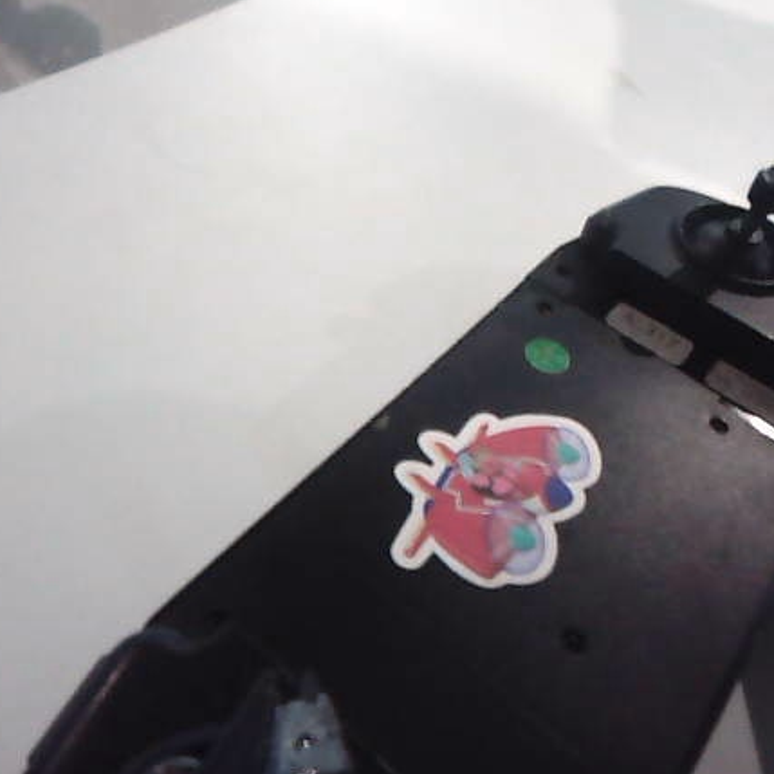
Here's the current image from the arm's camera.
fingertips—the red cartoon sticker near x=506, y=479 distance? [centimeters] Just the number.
8.0
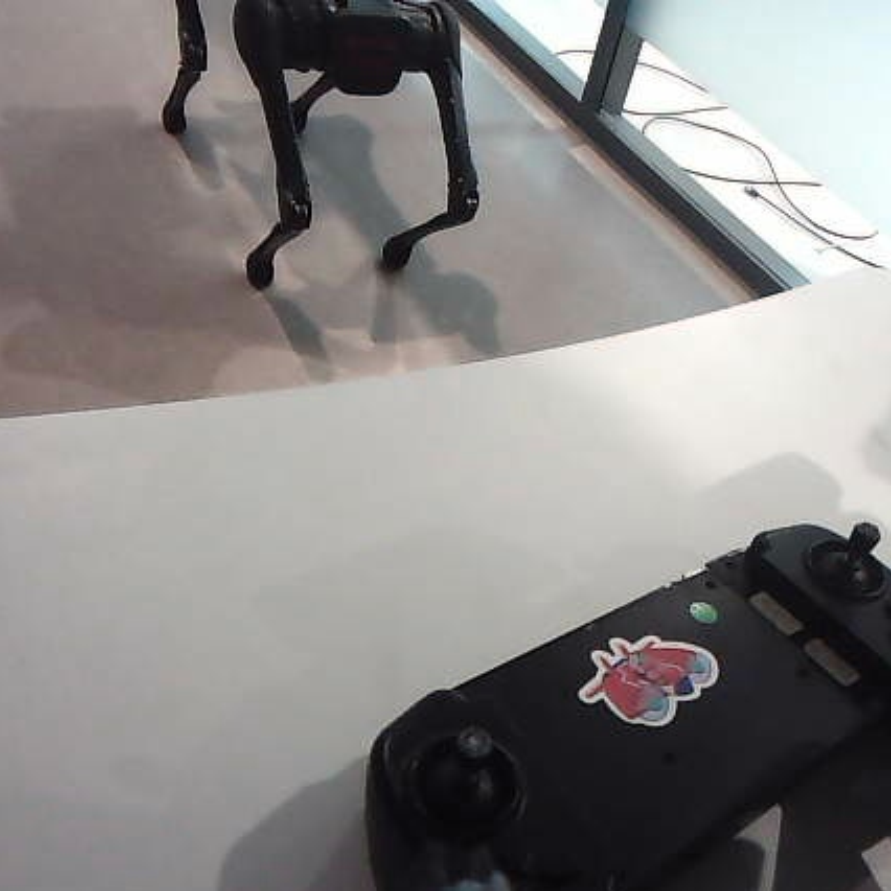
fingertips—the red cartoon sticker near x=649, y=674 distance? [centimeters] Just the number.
23.1
